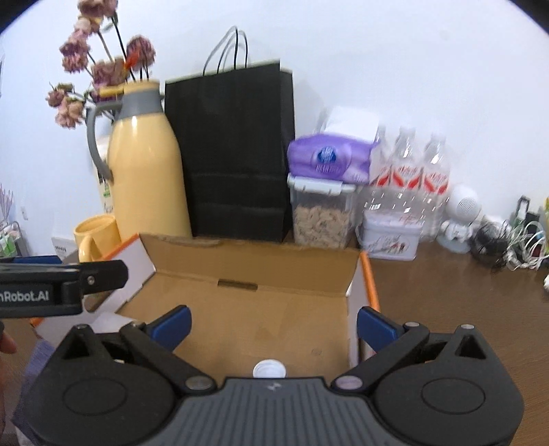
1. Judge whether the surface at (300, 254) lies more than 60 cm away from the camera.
No
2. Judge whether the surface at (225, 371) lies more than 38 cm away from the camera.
No
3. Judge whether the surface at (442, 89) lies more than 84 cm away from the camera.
No
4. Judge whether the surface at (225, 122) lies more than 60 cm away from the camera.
No
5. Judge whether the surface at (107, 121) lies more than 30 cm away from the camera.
Yes
